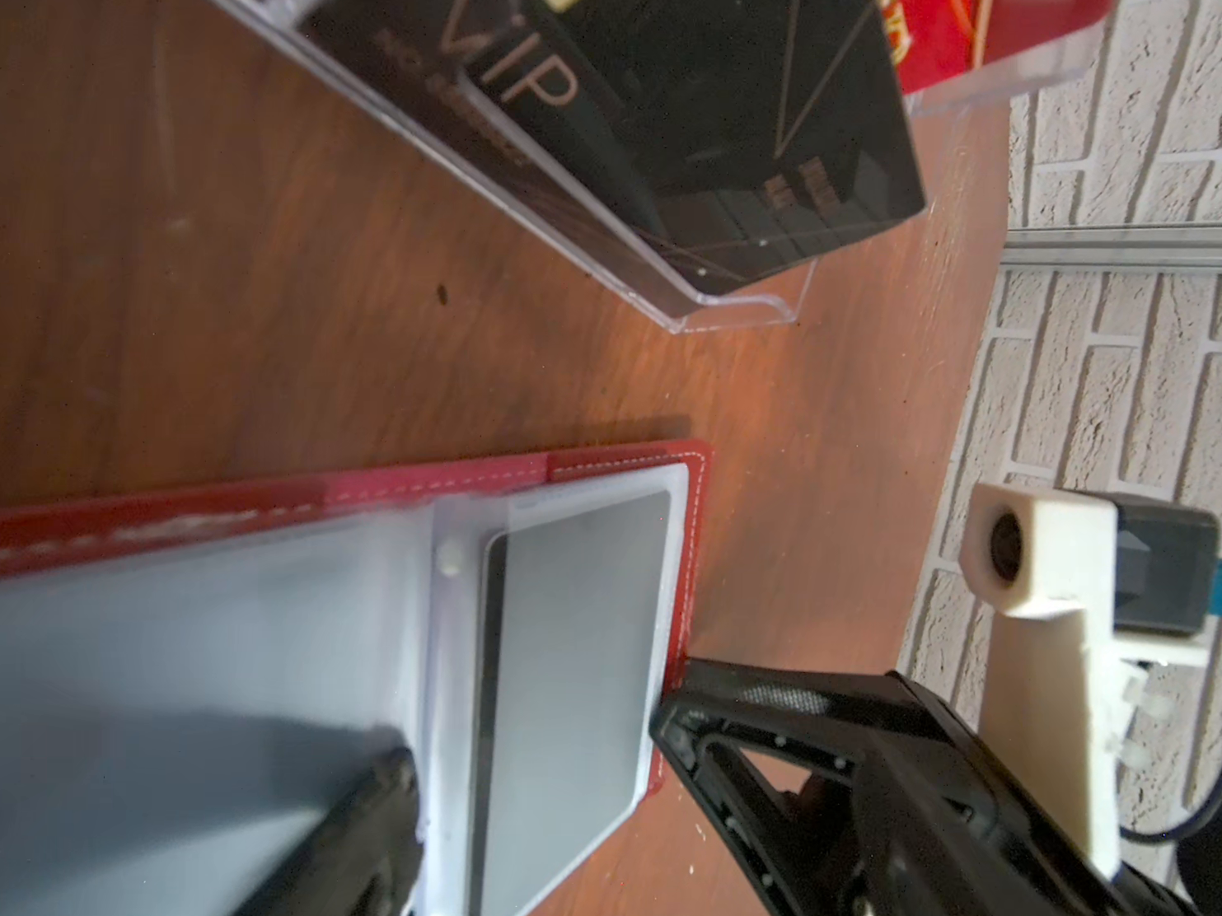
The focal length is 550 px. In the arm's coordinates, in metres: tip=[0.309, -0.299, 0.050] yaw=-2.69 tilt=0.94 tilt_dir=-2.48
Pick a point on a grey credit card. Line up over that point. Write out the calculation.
Grey credit card: at (573, 666)
Where the gripper would land: (508, 695)
Gap right in the image ~ 0.018 m
Gap up in the image ~ -0.004 m
Image right, in the arm's axes = (cos(yaw), sin(yaw)) = (cos(-2.69), sin(-2.69)) = (-0.900, -0.436)
Image up, in the arm's axes = (-sin(yaw), cos(yaw)) = (0.436, -0.900)
Move = gap right * image right + gap up * image up = 0.018 * (-0.900, -0.436) + (-0.004) * (0.436, -0.900) = (-0.018, -0.004) m
New position = tip + move = (0.309, -0.299) + (-0.018, -0.004) = (0.291, -0.303) m
Length of the move = sqrt((-0.018)**2 + (-0.004)**2) = 0.018 m
Already lined up (within 0.02 m)? 0.018 < 0.02, so yes
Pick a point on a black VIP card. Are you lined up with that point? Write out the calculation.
Black VIP card: at (634, 110)
Where the gripper would land: (508, 695)
Gap right in the image ~ 0.007 m
Gap up in the image ~ 0.095 m
Image right, in the arm's axes = (cos(yaw), sin(yaw)) = (cos(-2.69), sin(-2.69)) = (-0.900, -0.436)
Image up, in the arm's axes = (-sin(yaw), cos(yaw)) = (0.436, -0.900)
Move = gap right * image right + gap up * image up = 0.007 * (-0.900, -0.436) + 0.095 * (0.436, -0.900) = (0.035, -0.089) m
New position = tip + move = (0.309, -0.299) + (0.035, -0.089) = (0.344, -0.388) m
Length of the move = sqrt(0.035**2 + (-0.089)**2) = 0.096 m
Lined up (within 0.02 m)? 0.096 >= 0.02, so no
